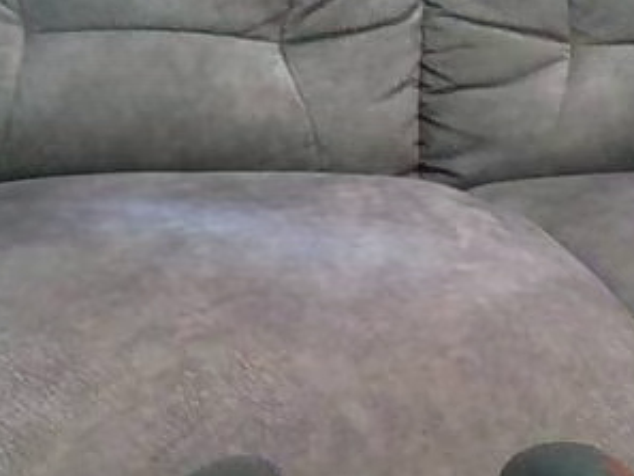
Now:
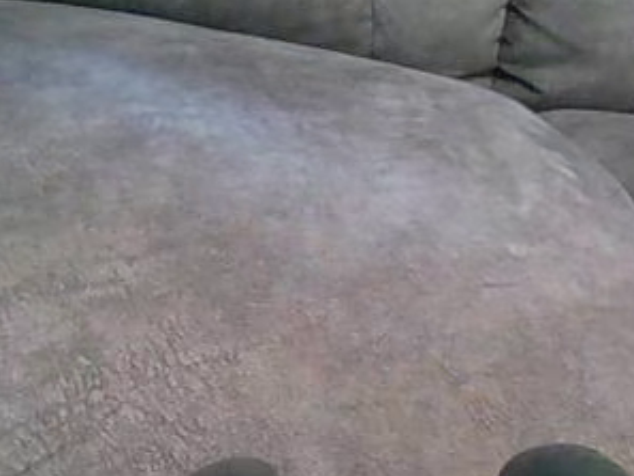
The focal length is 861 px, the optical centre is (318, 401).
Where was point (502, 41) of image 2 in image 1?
[420, 143]
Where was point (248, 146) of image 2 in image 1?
[258, 234]
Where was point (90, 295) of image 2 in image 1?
[183, 335]
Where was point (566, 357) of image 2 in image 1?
[515, 327]
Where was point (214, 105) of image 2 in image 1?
[224, 214]
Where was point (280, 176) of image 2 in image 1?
[286, 248]
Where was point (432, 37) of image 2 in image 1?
[365, 149]
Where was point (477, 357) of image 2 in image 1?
[452, 335]
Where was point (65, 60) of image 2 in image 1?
[105, 205]
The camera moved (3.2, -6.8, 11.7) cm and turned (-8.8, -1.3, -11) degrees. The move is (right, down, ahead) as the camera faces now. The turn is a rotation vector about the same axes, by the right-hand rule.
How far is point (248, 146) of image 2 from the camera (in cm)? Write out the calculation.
Match in image 1: (258, 234)
Lens distortion: small
Corrected for the turn = (258, 234) rotated by (8.8, 1.3, 11) degrees = (323, 85)
Disparity in x = 323 - 248 = 75 px
Pixels from centre = 323 - 318 = 5 px
Depth = (focal length · move right - pixels from centre · move ahead) / disparity = (861 · 3.2 - 5 · 11.7) / 75 = (2755.2 - 58.5) / 75 = 2696.7 / 75 = 36.0 cm
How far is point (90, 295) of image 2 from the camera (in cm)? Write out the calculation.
Match in image 1: (183, 335)
Lens distortion: small
Corrected for the turn = (183, 335) rotated by (8.8, 1.3, 11) degrees = (228, 177)
Disparity in x = 228 - 90 = 138 px
Pixels from centre = 228 - 318 = -90 px
Depth = (focal length · move right - pixels from centre · move ahead) / disparity = (861 · 3.2 - (-90) · 11.7) / 138 = (2755.2 - (-1053)) / 138 = 3808.2 / 138 = 27.6 cm
